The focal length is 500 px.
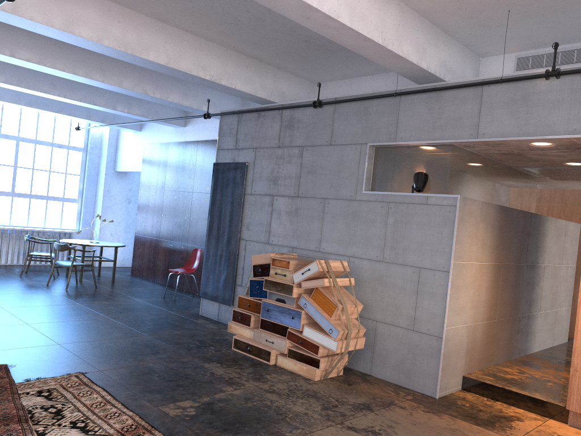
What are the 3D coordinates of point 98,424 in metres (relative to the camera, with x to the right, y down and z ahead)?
(-1.60, 1.47, 3.76)

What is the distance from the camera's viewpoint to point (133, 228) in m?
13.6

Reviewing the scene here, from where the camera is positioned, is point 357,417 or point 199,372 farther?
point 199,372

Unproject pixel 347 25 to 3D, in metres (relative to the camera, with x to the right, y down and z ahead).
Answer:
(0.31, -1.80, 4.45)

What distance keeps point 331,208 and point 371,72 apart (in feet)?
7.52

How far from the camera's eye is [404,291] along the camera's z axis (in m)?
5.63

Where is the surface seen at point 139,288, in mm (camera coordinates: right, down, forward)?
(-3525, 1211, 10299)

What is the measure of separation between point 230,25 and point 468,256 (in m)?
3.91

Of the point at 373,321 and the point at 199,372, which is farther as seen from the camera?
the point at 373,321

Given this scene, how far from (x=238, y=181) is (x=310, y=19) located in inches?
145

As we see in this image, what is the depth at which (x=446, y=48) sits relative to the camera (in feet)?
18.6

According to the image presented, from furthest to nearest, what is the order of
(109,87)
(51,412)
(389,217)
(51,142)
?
(51,142)
(109,87)
(389,217)
(51,412)

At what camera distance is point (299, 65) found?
24.1 feet

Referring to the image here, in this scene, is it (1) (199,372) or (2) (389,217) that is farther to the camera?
(2) (389,217)

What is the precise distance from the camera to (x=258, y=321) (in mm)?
6430

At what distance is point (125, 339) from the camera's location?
20.7 ft

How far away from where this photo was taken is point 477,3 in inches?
191

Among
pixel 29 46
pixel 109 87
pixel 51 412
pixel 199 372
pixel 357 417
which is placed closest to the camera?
pixel 51 412

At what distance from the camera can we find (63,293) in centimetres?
885

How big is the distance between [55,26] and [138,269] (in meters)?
7.32

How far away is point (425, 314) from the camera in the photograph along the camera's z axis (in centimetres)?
543

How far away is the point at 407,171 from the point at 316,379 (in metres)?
2.56

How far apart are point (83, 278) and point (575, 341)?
31.2 feet
